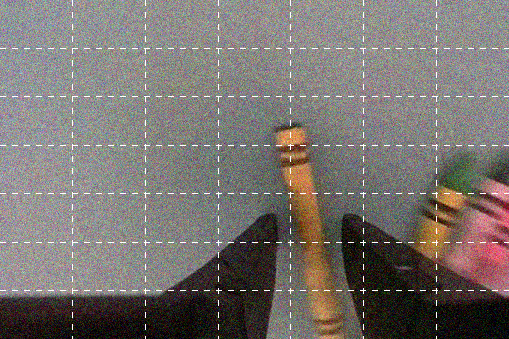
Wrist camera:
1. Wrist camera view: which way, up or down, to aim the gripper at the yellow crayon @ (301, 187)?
Looks like up.
